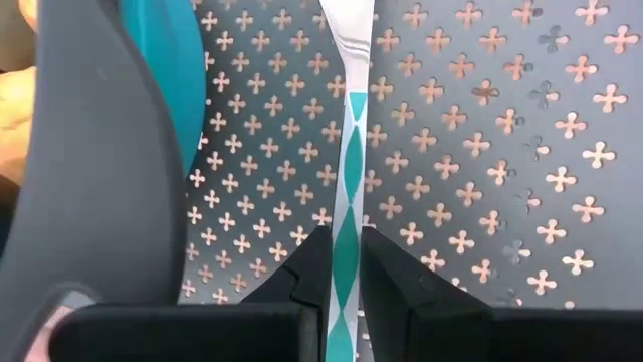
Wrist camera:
depth from camera for the spot at (225,44)
Tell me briefly.
Roughly 13.6 centimetres.
depth from camera for the spot at (299,69)
Tell me briefly.
Roughly 12.7 centimetres.
depth from camera for the spot at (511,303)
Tell me briefly.
Roughly 10.6 centimetres.
depth from camera for the spot at (294,82)
Tell me briefly.
Roughly 12.8 centimetres.
depth from camera for the perforated shelf @ (482,151)
Tell me briefly.
Roughly 10.7 centimetres.
depth from camera for the spot at (279,59)
Tell me briefly.
Roughly 12.9 centimetres.
